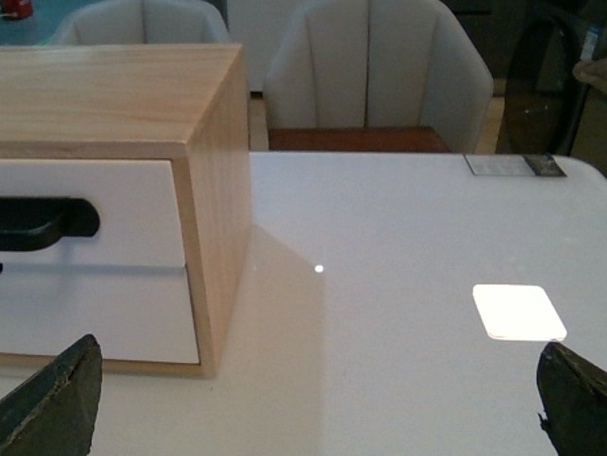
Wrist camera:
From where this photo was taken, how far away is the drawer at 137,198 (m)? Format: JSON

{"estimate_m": 0.340}

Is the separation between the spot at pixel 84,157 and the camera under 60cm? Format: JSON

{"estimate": true}

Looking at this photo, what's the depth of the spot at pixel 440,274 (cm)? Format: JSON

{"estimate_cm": 58.9}

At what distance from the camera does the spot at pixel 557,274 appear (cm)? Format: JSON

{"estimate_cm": 59.5}

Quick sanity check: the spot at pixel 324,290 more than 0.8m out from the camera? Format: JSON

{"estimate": false}

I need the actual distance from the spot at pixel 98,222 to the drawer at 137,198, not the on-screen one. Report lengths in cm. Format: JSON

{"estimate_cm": 3.3}

